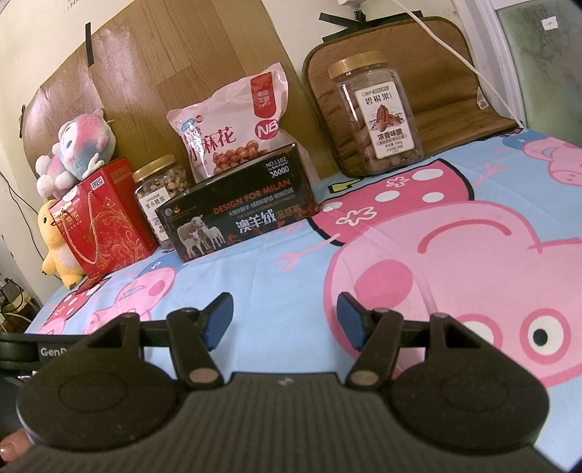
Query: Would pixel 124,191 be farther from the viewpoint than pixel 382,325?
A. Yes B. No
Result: A.
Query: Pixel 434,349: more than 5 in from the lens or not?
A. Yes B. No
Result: B.
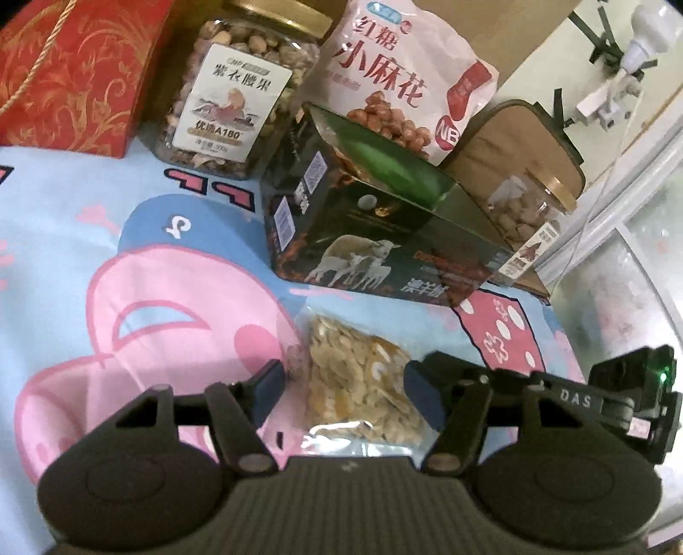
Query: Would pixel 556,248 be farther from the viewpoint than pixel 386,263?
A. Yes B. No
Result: A.
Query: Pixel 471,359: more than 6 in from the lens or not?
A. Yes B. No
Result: A.
